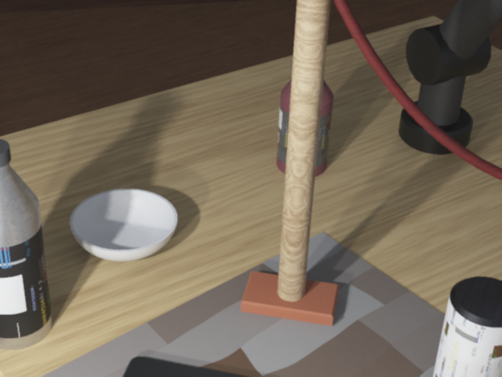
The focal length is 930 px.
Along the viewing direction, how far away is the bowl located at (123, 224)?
107.6 cm

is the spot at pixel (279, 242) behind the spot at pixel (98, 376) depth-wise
yes

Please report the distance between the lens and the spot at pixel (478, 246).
107.2 cm

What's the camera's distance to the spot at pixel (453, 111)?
122.1 cm

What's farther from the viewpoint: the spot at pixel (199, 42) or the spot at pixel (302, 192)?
the spot at pixel (199, 42)

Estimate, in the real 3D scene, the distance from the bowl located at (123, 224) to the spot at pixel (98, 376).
23.9 cm

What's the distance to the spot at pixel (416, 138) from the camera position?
123.0 cm

